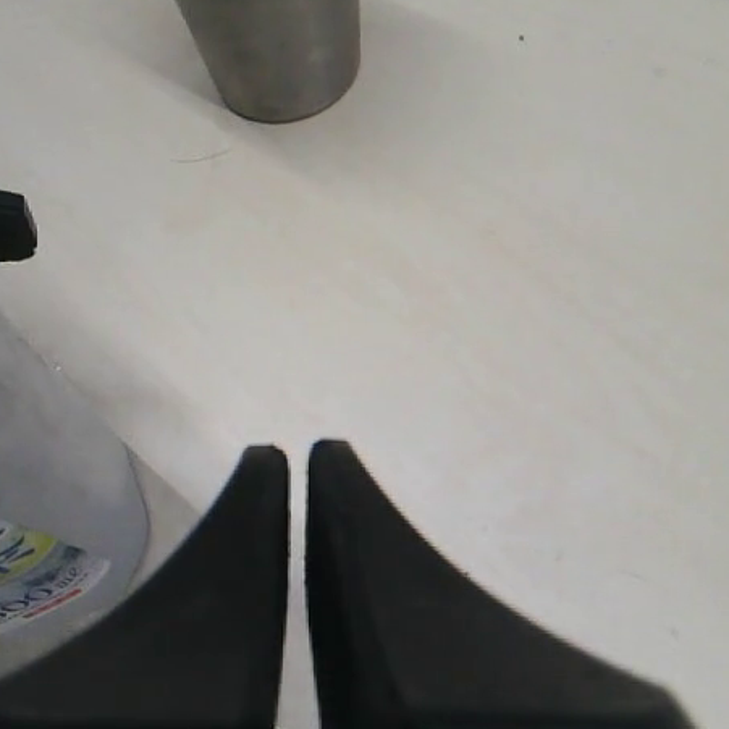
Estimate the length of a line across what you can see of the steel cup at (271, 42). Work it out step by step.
Real span ≈ 6.2 cm
Edge pixels: (194, 42), (359, 42)
Span in the image = 359 − 194 = 165 px
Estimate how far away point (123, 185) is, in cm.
31.4
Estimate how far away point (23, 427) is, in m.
0.17
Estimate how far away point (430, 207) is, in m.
0.28
